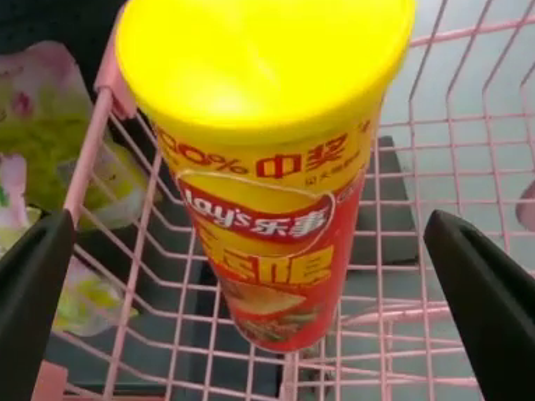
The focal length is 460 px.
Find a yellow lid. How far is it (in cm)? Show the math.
Location: (256, 66)
Edge pixels: (120, 67), (398, 67)
Apparent size = 398 - 120 = 278 px
Physical size ~ 5.8 cm
Depth = focal length * physical size / apparent size = 460 * 5.8 / 278 = 9.6 cm
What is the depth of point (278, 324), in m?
0.217
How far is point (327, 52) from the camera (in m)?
0.094
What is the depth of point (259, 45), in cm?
9.8
